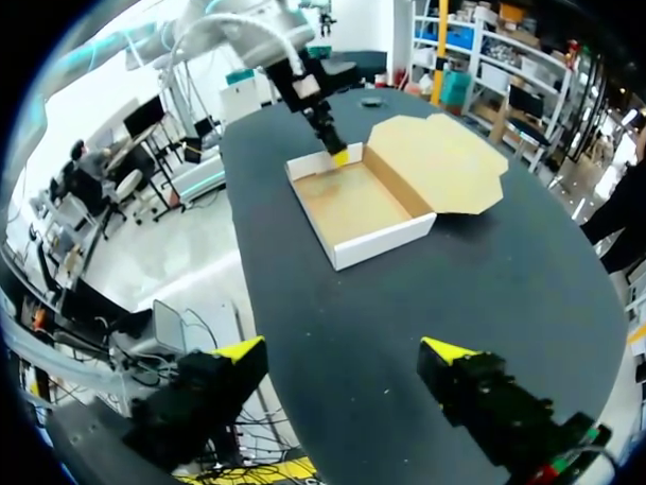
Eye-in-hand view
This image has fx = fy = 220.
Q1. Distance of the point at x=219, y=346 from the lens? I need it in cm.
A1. Around 84.5 cm

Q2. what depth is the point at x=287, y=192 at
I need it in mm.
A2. Around 367 mm

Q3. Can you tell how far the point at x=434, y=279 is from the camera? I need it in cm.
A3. Around 24.5 cm

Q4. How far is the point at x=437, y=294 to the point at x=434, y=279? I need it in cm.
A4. Around 2.0 cm

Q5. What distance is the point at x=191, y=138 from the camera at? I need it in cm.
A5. Around 138.7 cm

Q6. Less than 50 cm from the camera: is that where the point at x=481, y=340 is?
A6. Yes

